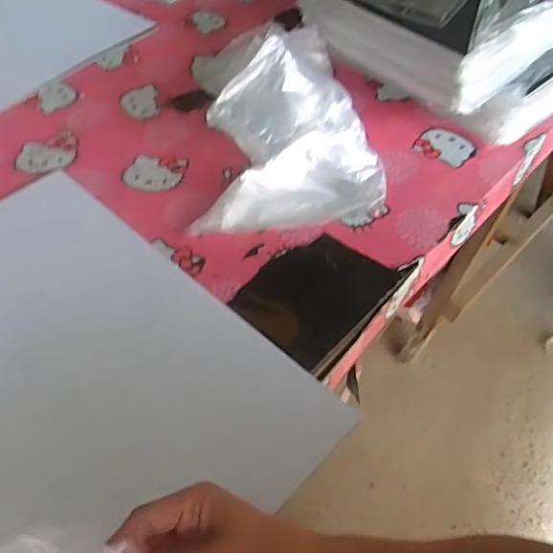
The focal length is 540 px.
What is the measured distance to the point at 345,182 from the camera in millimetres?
715

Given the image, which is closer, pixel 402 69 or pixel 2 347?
pixel 2 347

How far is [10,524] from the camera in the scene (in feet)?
1.72

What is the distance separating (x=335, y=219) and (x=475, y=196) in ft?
0.65

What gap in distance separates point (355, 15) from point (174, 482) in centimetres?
66.7

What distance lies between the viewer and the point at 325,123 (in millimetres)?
727

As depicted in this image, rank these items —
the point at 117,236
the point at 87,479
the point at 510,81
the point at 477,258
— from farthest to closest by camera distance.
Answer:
1. the point at 477,258
2. the point at 510,81
3. the point at 117,236
4. the point at 87,479

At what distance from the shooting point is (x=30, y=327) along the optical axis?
605mm

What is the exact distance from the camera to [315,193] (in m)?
0.70

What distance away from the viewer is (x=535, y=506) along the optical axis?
1.39 meters

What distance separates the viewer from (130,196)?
705mm

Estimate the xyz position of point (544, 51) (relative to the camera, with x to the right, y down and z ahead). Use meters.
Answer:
(0.392, -0.329, 0.783)

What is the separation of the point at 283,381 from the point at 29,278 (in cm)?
32.4

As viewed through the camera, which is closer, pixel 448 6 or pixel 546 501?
pixel 448 6

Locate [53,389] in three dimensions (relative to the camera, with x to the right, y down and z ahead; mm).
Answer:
(-248, 126, 595)

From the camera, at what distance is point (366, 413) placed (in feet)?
4.96

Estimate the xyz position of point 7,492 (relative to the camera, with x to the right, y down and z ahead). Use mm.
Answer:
(-268, 215, 534)

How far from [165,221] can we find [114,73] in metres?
0.37

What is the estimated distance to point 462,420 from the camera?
1.45 m

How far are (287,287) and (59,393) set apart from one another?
280 mm

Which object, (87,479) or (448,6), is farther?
(448,6)

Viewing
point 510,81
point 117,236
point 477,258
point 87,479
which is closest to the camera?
point 87,479

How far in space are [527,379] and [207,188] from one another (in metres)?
1.23
